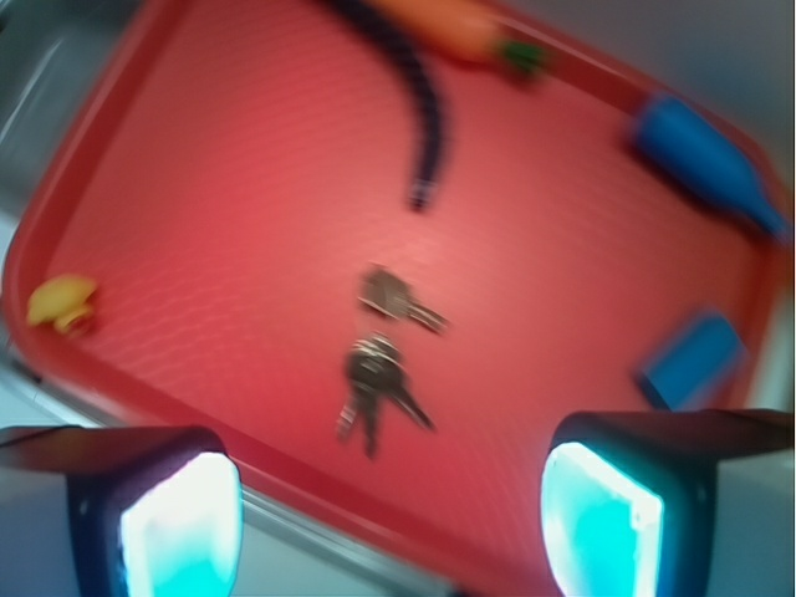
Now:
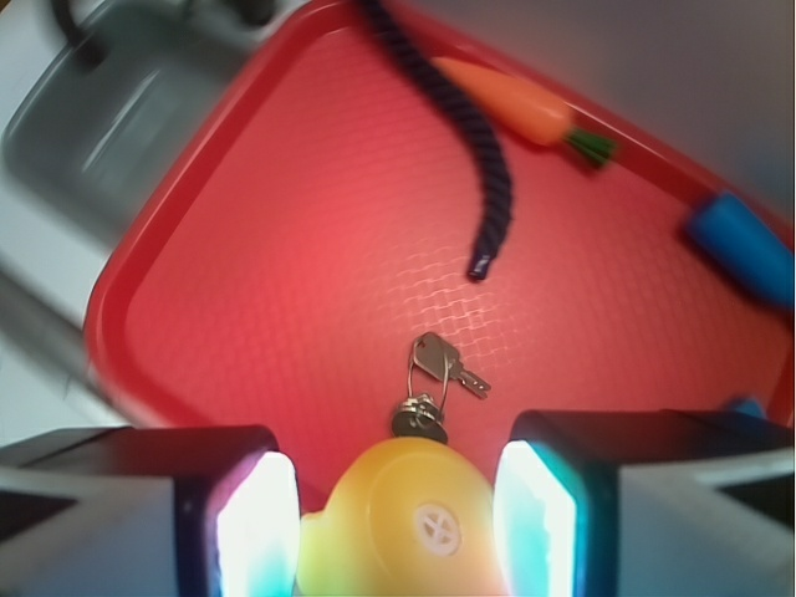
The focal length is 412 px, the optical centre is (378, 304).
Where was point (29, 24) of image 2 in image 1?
out of view
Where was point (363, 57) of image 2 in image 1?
out of view
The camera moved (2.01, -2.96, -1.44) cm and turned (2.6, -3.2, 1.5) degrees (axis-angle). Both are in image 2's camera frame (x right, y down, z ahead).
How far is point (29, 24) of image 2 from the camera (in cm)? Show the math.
Same point in image 1: out of view, so can't triangulate
Depth by eye ~ 26.9 cm
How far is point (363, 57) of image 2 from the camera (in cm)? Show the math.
Same point in image 1: out of view, so can't triangulate
Depth by eye ~ 26.6 cm
